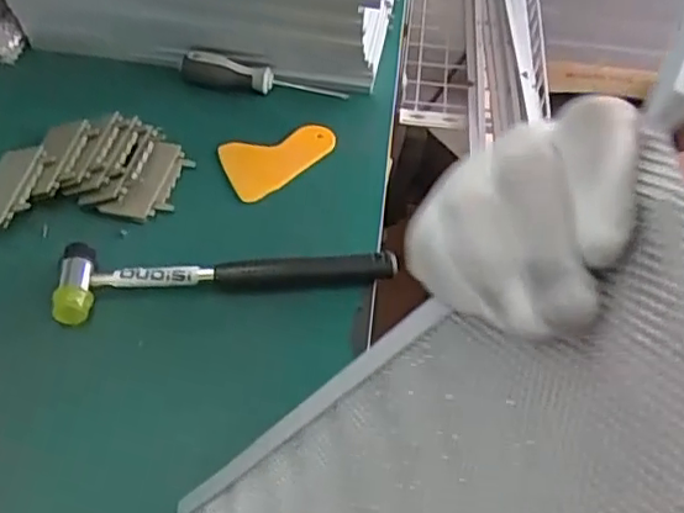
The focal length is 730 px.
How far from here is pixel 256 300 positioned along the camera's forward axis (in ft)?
1.767

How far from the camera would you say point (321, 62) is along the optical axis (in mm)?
665

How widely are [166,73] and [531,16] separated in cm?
64.1

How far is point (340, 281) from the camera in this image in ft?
1.775

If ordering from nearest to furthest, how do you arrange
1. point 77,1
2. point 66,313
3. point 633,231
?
point 633,231 < point 66,313 < point 77,1

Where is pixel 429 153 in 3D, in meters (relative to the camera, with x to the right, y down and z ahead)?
(0.153, -0.181, 1.289)

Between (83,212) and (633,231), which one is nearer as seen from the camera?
(633,231)

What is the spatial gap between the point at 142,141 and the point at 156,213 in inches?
2.63

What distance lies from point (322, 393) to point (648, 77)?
1.194 metres

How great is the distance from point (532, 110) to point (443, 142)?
320 millimetres

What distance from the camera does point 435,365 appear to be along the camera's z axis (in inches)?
11.17

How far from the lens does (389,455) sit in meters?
0.299

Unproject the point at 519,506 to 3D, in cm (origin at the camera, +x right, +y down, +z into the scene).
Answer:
(6.1, 8.7, 25.3)

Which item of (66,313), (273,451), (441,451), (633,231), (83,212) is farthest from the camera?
(83,212)

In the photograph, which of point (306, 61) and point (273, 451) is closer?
point (273, 451)

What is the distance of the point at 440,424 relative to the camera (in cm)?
27.7

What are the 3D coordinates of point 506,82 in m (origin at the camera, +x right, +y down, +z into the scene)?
(0.224, -0.237, 0.994)

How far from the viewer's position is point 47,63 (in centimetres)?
70.1

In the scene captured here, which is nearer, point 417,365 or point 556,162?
point 556,162

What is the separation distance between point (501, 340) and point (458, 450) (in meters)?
0.046

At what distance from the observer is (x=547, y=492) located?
0.810 ft

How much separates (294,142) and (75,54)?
10.00 inches

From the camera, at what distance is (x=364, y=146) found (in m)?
0.667
